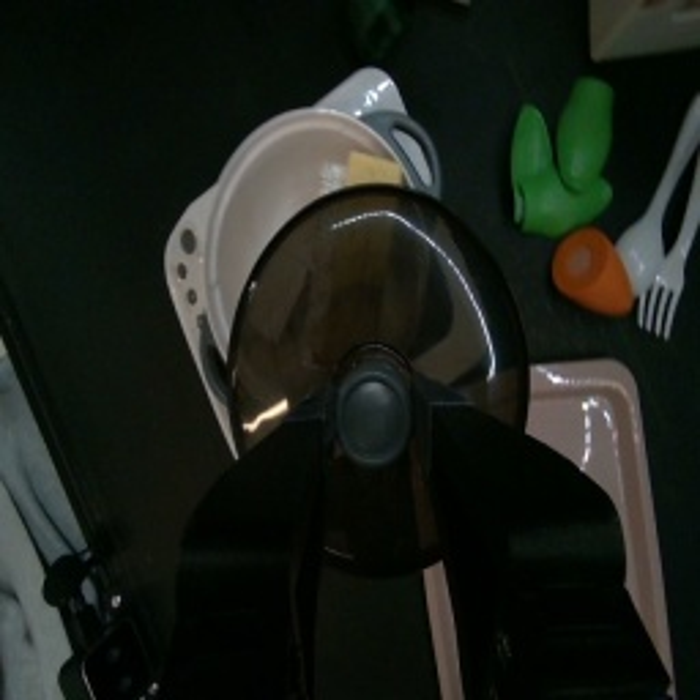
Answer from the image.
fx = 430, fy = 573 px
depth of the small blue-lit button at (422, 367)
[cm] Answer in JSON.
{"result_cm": null}
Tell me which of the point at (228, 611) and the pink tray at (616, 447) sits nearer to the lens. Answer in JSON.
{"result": "point at (228, 611)"}
